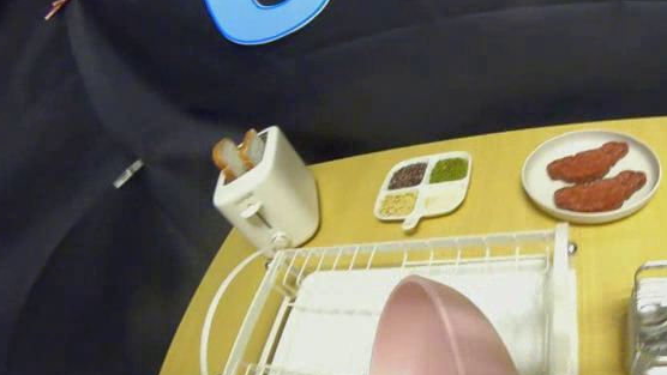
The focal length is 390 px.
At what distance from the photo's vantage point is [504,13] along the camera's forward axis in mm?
575

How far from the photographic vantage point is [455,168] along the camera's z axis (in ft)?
2.03

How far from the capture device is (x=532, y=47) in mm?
594

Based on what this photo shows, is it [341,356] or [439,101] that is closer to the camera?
[341,356]

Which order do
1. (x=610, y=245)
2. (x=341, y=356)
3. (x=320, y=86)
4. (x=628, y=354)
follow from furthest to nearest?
(x=320, y=86)
(x=341, y=356)
(x=610, y=245)
(x=628, y=354)

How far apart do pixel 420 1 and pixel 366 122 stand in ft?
1.01

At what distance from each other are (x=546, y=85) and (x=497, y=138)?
0.501ft

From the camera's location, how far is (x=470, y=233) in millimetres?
504

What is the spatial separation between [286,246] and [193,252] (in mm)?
575

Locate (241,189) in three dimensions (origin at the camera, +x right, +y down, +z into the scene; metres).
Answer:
(-0.144, 0.001, 0.600)

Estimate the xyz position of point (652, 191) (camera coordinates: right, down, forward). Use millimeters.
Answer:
(376, -5, 360)

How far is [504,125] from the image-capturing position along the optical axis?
714 mm

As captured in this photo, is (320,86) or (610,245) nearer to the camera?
(610,245)

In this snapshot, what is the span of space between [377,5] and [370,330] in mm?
601

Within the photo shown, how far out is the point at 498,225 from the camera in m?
0.49

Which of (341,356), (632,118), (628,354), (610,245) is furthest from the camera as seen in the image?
(632,118)

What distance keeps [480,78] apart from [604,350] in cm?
57.6

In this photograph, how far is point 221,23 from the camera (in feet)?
2.48

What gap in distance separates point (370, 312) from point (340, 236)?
19.1cm

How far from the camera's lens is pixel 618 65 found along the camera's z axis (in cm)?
54.3

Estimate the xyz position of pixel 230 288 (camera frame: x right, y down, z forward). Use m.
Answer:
(-0.203, 0.195, 0.695)

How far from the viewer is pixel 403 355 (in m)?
0.22

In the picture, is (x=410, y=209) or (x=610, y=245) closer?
(x=610, y=245)
